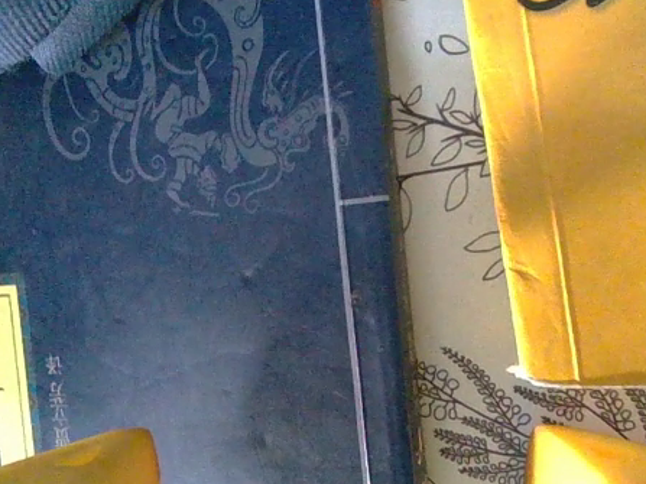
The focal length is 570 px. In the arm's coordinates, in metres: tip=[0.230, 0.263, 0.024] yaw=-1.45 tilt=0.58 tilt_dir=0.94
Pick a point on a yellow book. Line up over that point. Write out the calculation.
Yellow book: at (632, 16)
Spot straight below the gripper: (358, 442)
Offset right in the picture ≈ 0.043 m
Offset up in the picture ≈ 0.063 m
Picture right, in the arm's axes = (cos(yaw), sin(yaw)) = (cos(-1.45), sin(-1.45)) = (0.121, -0.993)
Picture up, in the arm's axes = (-sin(yaw), cos(yaw)) = (0.993, 0.121)
Move = offset right * picture right + offset up * picture up = 0.043 * (0.121, -0.993) + 0.063 * (0.993, 0.121) = (0.068, -0.035) m
Target = tip + move = (0.230, 0.263) + (0.068, -0.035) = (0.298, 0.228) m
Length of the move = sqrt(0.068^2 + (-0.035)^2) = 0.076 m
Already lined up (within 0.02 m)? 0.076 >= 0.02, so no
